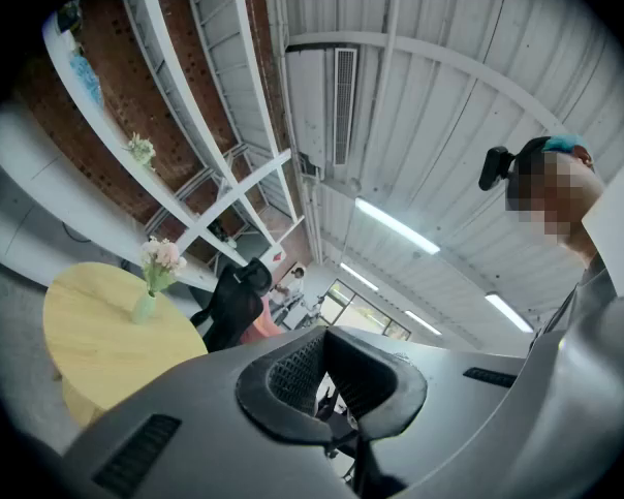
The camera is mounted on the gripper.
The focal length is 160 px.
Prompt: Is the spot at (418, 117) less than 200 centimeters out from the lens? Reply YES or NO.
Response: YES

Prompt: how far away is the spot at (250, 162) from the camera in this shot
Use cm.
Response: 163.8 centimeters from the camera.

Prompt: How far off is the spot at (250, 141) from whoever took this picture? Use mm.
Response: I'd estimate 1278 millimeters.

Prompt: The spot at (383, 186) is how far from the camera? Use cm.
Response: Looks like 189.8 centimeters.

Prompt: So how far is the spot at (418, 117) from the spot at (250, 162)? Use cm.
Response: Just about 181.0 centimeters.

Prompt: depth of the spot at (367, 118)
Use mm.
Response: Depth: 1328 millimeters.

